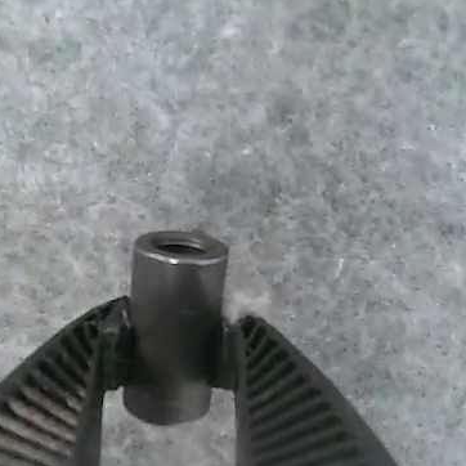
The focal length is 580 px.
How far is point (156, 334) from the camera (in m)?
0.118
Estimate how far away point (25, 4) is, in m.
0.140
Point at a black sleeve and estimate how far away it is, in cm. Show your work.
Pixel: (177, 292)
Edge pixels: (170, 424), (181, 230)
Span in the image = √((181 − 170)² + (424 − 230)²) = 194 px
Actual span ≈ 4.2 cm
Distance from the camera = focal length × actual span ÷ span in the image = 580 × 4.2 ÷ 194 = 12.6 cm
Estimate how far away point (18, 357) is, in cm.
13.9
